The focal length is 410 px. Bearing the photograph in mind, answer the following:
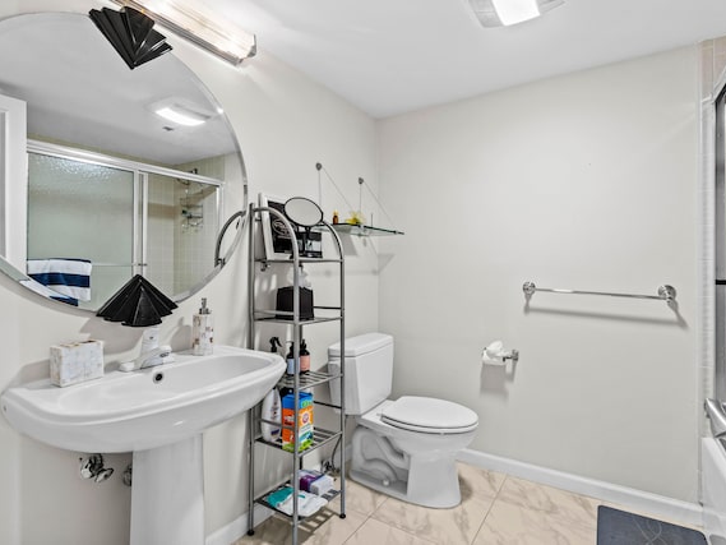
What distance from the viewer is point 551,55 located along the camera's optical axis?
6.63ft

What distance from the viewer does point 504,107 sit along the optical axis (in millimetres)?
2382

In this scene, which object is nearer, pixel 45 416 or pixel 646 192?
pixel 45 416

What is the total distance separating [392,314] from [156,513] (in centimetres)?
177

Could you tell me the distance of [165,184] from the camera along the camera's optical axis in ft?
5.11

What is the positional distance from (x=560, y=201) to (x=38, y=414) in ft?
7.73

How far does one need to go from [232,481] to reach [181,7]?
193 cm

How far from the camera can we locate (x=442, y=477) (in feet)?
6.77

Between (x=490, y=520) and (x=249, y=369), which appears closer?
(x=249, y=369)

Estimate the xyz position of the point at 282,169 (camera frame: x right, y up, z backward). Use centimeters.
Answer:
(-40, 52, -205)

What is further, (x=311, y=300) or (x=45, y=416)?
(x=311, y=300)

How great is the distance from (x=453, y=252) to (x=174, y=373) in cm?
172

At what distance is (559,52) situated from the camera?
199cm

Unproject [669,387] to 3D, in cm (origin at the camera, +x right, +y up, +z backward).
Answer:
(147, -55, -195)

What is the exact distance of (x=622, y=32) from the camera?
71.5 inches

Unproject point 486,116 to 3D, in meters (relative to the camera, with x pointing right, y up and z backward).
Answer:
(0.74, 0.93, -2.44)

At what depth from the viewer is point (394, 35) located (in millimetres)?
1867

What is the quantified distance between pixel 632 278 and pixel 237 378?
1924 millimetres

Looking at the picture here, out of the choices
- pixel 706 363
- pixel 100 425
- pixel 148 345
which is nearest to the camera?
pixel 100 425

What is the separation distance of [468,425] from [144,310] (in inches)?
60.4

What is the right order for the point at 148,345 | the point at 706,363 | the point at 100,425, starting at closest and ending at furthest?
the point at 100,425, the point at 148,345, the point at 706,363

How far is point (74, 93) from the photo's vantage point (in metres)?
1.31

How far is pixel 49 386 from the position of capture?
1178 millimetres
